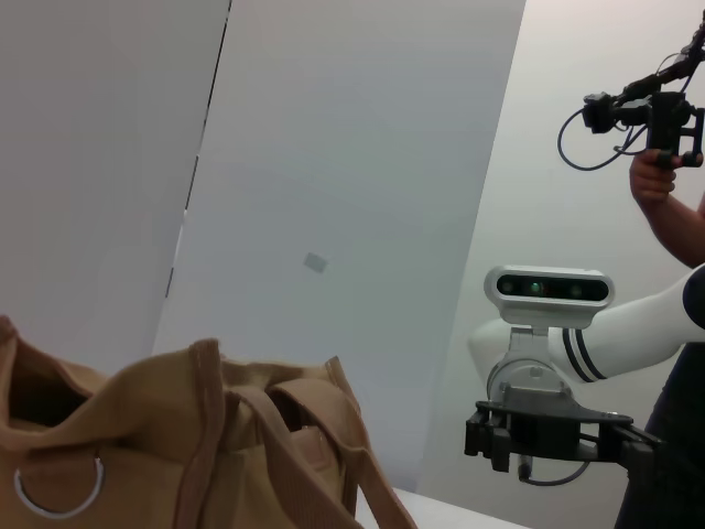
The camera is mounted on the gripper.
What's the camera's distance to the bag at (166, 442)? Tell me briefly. Maybe 28.2 cm.
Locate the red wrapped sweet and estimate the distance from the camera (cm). I'd need a view that shows the red wrapped sweet, and this one doesn't.
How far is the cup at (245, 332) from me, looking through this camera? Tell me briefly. I'd need a view that shows the cup, and this one doesn't.
